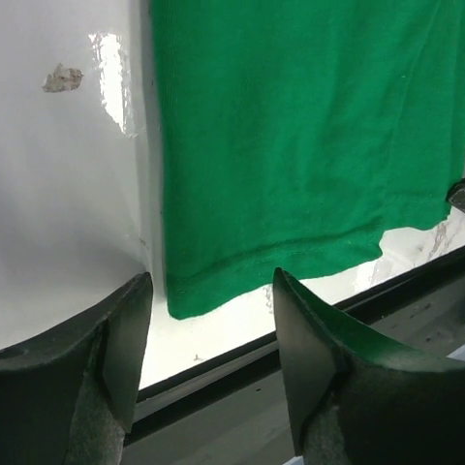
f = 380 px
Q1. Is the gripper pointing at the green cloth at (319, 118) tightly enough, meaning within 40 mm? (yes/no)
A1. No.

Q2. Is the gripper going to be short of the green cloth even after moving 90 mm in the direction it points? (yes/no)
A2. No.

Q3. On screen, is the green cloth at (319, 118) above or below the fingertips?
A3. Above.

